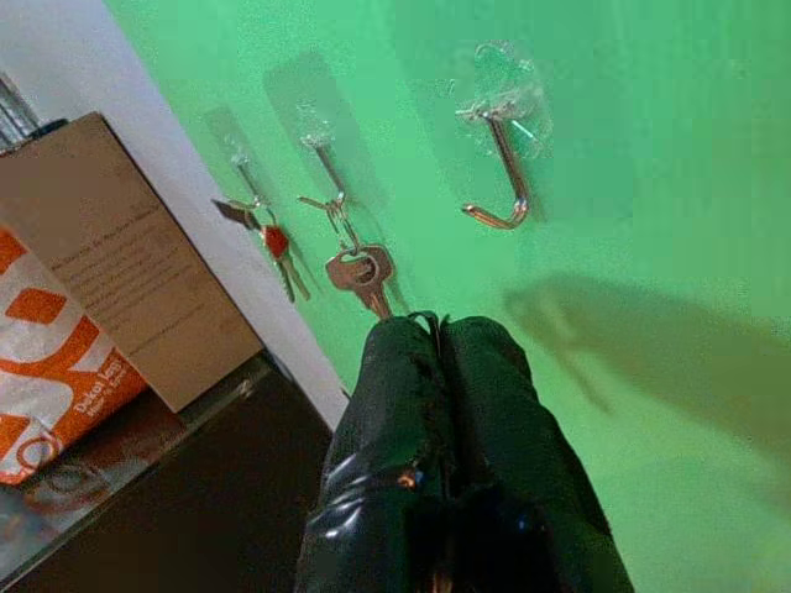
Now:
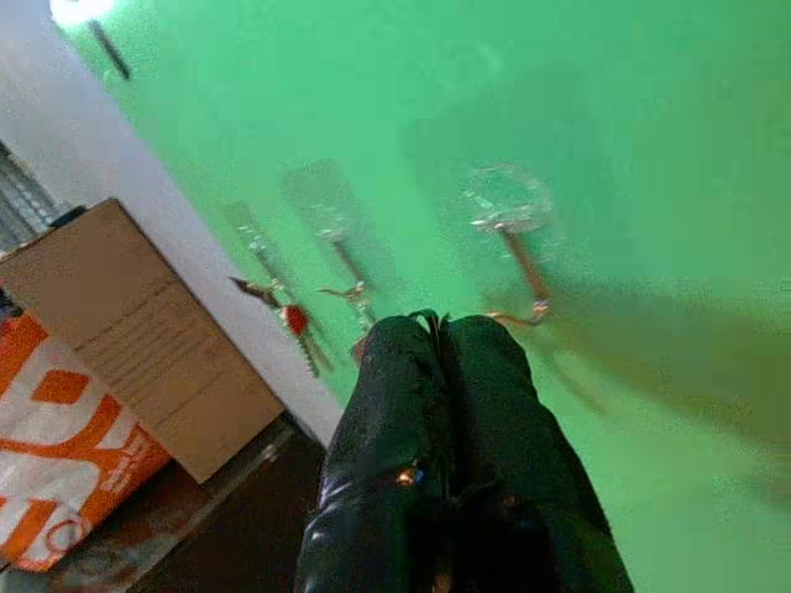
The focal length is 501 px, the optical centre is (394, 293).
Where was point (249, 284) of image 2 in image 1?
[230, 205]
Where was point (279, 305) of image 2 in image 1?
[260, 225]
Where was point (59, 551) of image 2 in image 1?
[31, 467]
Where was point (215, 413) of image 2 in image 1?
[193, 344]
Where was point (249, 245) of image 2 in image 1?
[231, 158]
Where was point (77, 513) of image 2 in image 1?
[50, 431]
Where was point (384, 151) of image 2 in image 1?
[372, 32]
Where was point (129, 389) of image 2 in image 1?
[106, 314]
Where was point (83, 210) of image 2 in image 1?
[64, 123]
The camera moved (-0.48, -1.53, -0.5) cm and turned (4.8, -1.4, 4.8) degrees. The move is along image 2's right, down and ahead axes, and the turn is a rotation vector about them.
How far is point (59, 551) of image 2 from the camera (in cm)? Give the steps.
In image 1: (31, 467)
Lens distortion: small
Corrected for the turn = (31, 467) rotated by (-4.8, 1.4, -4.8) degrees = (55, 542)
Disparity in y = 542 - 551 = -9 px, too small to triangulate
Estimated depth ~ 77.2 cm
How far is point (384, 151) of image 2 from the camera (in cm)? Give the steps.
In image 1: (372, 32)
Lens distortion: small
Corrected for the turn = (372, 32) rotated by (-4.8, 1.4, -4.8) degrees = (366, 86)
Disparity in y = 86 - 151 = -65 px
Pixels from centre = 86 - 293 = -207 px
Depth = (focal length * move down - pixels from centre * move ahead) / disparity = (501 * (-1.53) - (-207) * (-0.5)) / (-65) = (-766.53 - 103.5) / (-65) = -870.03 / (-65) = 13.4 cm
